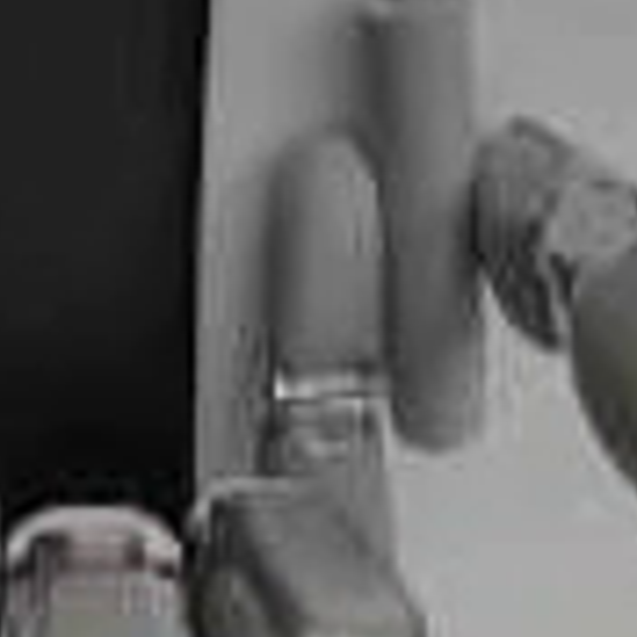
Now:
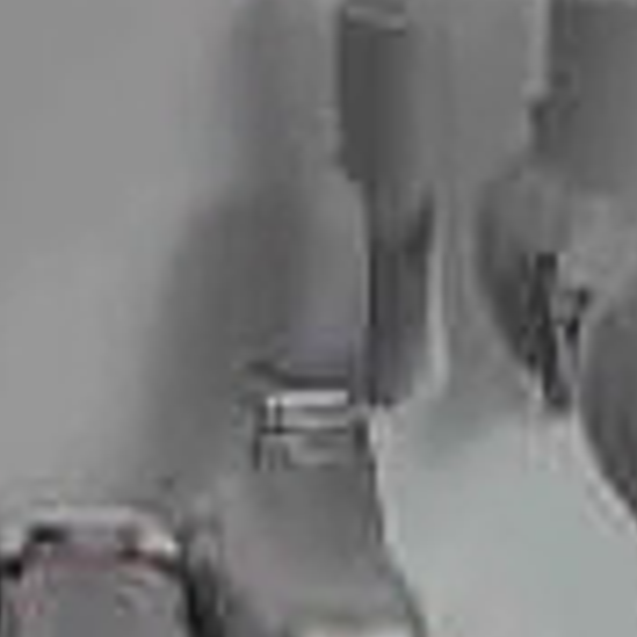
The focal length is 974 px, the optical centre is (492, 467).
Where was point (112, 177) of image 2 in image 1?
out of view
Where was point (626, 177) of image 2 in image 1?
out of view
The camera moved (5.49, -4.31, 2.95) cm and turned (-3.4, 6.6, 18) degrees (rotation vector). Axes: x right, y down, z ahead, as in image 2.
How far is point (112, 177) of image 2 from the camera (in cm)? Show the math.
Same point in image 1: out of view, so can't triangulate
Estimated depth ≈ 12.1 cm
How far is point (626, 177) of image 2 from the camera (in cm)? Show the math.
Same point in image 1: out of view, so can't triangulate
Estimated depth ≈ 14.9 cm
